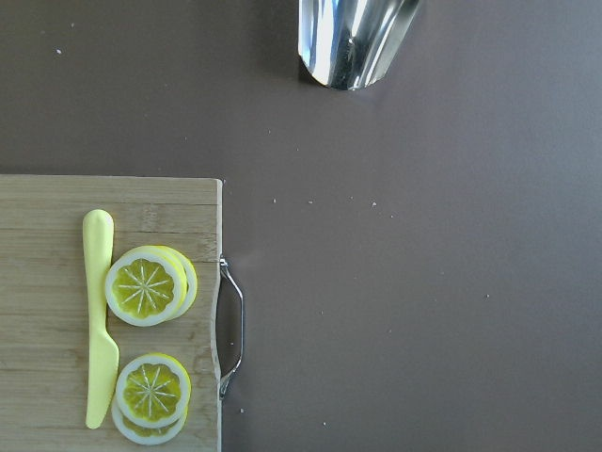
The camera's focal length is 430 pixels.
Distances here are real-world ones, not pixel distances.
A straight line from pixel <520, 368> to pixel <19, 89> would be 469 millimetres long.
Pixel <446, 266> lies at roughly 359 millimetres from the camera.
Relative to the camera, pixel <586, 104> sits at a depth of 351 millimetres.
distance from pixel <446, 266> to pixel <388, 255> is roughly 49 millimetres
From the lens, pixel <59, 176> is about 334 millimetres away.
The actual distance between pixel <59, 176> and pixel <409, 405> is close to 337 millimetres.
